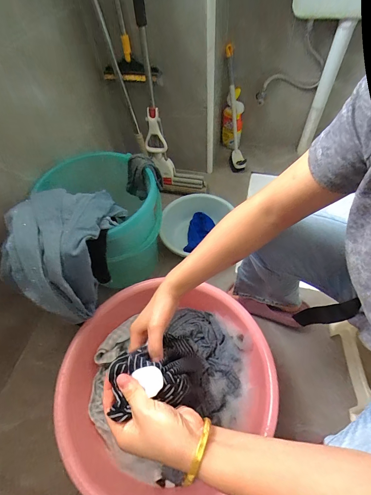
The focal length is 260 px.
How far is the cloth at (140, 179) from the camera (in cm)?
78.6
